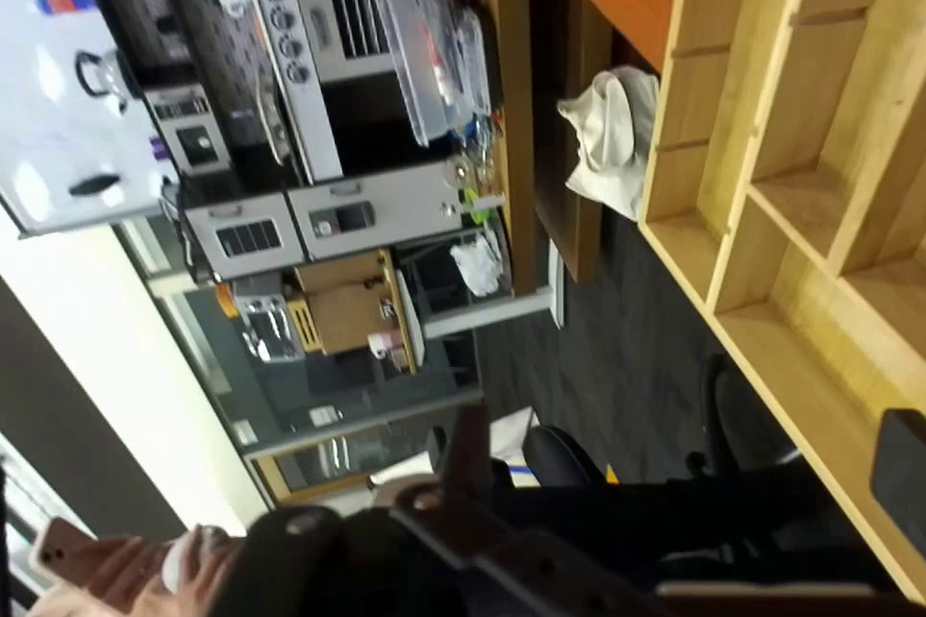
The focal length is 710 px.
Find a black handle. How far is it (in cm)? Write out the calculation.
Location: (89, 186)
Opposite edges: (71, 194), (118, 175)
Apparent span = sqrt((118 - 71)^2 + (194 - 175)^2) = 51 px
Real span: about 12.7 cm
Distance from the camera = focal length * real span / apparent span = 710 * 12.7 / 51 = 176.8 cm
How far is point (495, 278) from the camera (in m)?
2.219
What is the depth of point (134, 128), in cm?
178.3
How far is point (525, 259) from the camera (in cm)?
211.1
